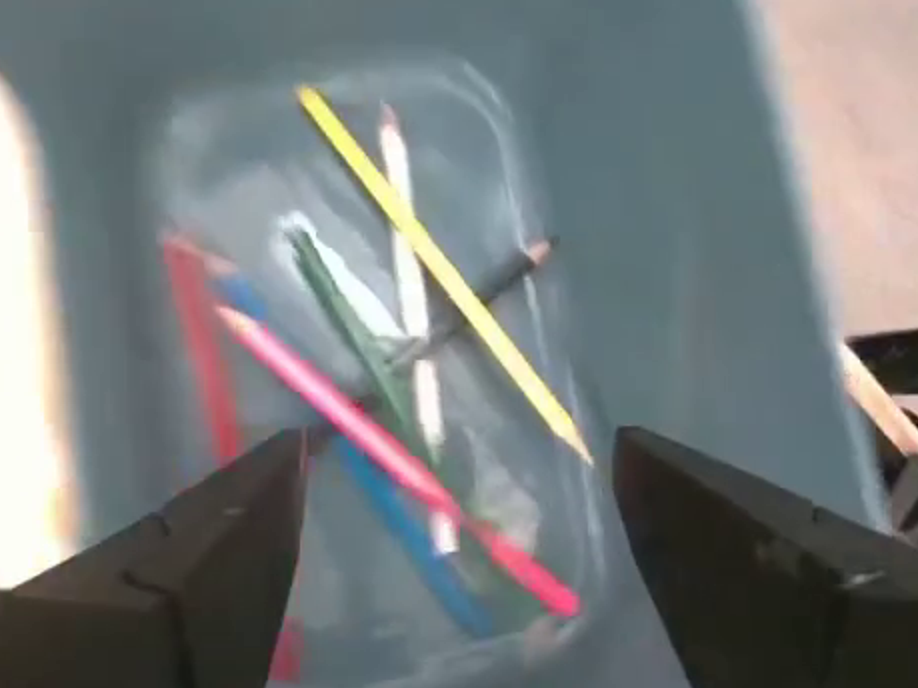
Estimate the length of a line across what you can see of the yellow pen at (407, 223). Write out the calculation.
True size ≈ 18.2 cm
Edge pixels: (301, 86), (591, 461)
Size in the image = √((591 − 301)² + (461 − 86)²) = 474 px
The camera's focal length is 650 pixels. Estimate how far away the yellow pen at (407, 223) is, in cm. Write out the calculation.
Depth = focal length × true size / size in the image = 650 × 18.2 / 474 = 25.0 cm
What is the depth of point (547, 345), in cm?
25.1
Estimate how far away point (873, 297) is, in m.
1.184
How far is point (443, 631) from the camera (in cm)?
24.0
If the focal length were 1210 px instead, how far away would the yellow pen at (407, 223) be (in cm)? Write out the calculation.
Depth = focal length × true size / size in the image = 1210 × 18.2 / 474 = 46.5 cm
